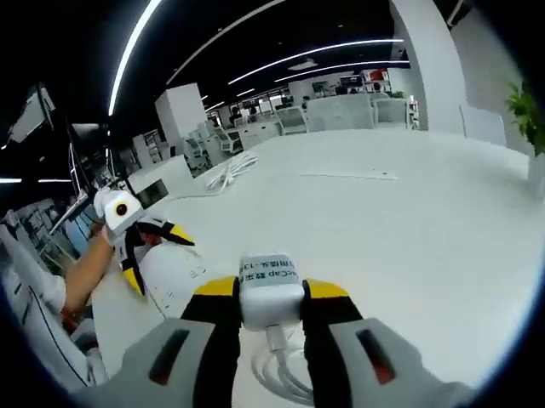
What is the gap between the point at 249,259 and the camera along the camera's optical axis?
116 mm

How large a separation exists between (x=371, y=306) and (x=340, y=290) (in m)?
0.090

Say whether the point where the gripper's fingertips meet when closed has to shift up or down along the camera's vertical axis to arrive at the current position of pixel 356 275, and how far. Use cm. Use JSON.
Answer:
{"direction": "down", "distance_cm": 2.4}

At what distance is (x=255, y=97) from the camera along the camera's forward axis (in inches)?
187.24

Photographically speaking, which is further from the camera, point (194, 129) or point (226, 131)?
point (194, 129)

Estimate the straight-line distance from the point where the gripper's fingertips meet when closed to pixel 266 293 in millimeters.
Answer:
46

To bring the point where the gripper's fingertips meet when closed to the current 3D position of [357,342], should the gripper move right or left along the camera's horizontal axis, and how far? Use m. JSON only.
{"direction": "right", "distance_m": 0.020}

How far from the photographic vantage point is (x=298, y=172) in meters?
0.458

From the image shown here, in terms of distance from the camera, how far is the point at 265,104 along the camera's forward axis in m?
4.731

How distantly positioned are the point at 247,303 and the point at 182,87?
5.560m

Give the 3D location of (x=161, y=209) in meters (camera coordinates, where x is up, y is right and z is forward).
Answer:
(-0.022, -0.362, 0.511)

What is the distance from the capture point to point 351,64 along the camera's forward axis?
3.632 m

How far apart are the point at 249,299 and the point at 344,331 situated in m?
0.050

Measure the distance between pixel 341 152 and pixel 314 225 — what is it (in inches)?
13.91

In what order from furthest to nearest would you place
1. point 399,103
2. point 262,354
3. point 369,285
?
point 399,103
point 369,285
point 262,354

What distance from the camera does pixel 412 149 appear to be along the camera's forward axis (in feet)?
1.352

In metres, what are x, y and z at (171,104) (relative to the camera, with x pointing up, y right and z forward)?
(2.612, -2.671, 3.728)

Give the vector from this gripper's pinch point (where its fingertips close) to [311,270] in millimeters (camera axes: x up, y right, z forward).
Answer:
(-23, 34, 65)

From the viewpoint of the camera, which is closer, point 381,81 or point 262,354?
point 262,354

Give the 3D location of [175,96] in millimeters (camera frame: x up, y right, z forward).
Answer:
(2897, -2609, 3749)

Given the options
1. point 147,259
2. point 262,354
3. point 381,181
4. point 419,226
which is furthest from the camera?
point 381,181

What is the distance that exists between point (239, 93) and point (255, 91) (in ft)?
1.628

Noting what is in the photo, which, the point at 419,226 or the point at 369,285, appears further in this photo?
the point at 419,226

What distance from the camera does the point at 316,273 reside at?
188 millimetres

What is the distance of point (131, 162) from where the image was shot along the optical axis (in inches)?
164.23

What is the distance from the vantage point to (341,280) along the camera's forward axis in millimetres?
169

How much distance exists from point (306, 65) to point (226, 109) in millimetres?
2753
